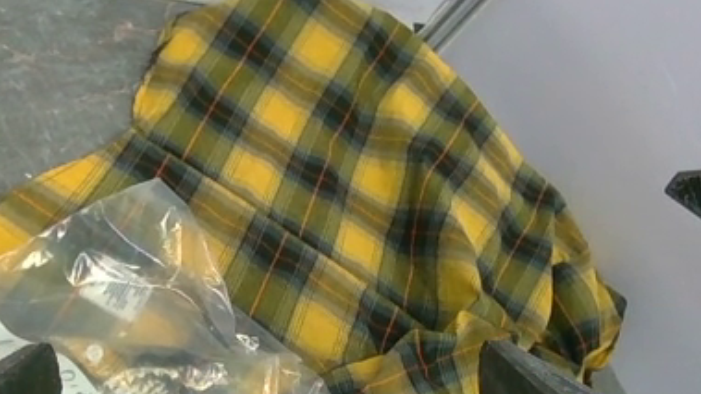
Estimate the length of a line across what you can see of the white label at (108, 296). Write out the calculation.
Real span ≈ 5.0 cm
Endpoints: (80, 289), (142, 305)
Apparent span = √((142 - 80)² + (305 - 289)²) = 64 px
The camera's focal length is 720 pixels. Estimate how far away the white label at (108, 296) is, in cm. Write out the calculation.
Distance from the camera = focal length · real span / apparent span = 720 · 5.0 / 64 = 56.2 cm
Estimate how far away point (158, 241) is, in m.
0.587
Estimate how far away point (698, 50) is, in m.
0.791
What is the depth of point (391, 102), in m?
0.817
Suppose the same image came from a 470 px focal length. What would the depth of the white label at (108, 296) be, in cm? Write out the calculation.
Distance from the camera = focal length · real span / apparent span = 470 · 5.0 / 64 = 36.7 cm
